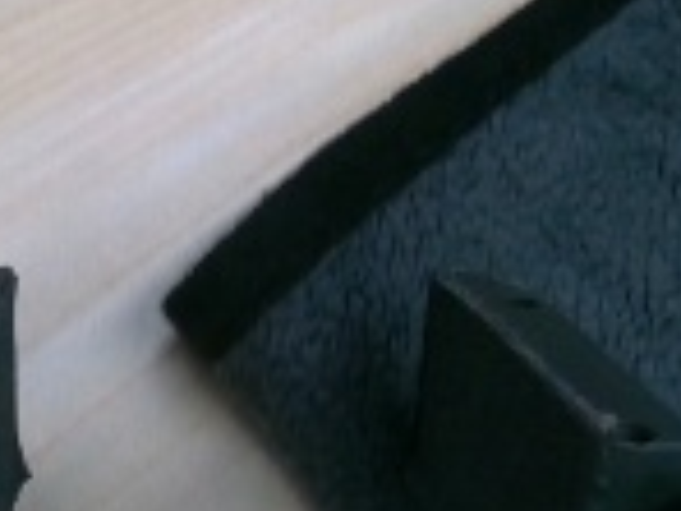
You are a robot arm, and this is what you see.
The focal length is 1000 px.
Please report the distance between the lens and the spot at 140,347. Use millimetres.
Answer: 125mm
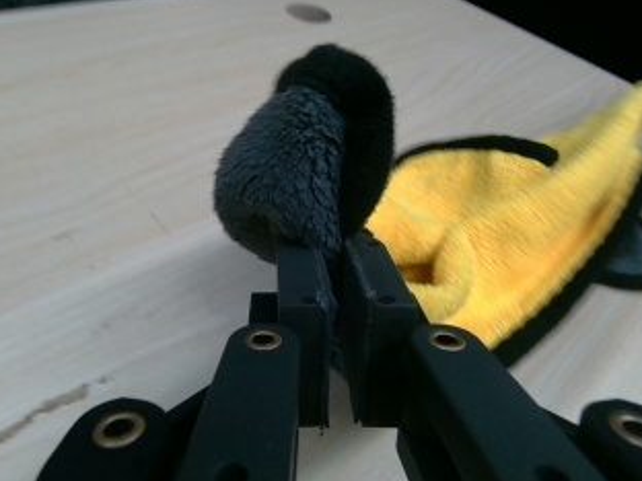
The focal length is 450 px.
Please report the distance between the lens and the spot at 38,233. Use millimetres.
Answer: 211mm
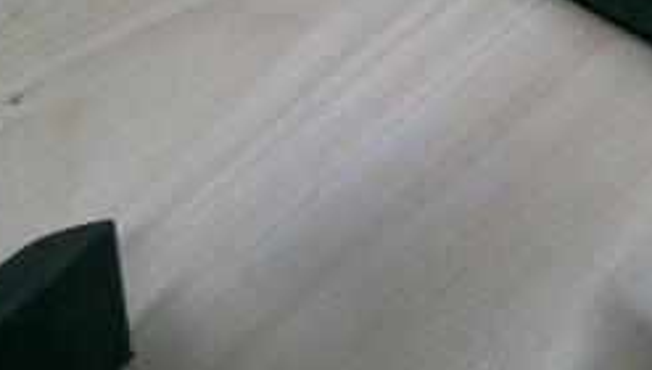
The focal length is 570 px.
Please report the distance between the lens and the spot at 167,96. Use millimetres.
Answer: 122mm
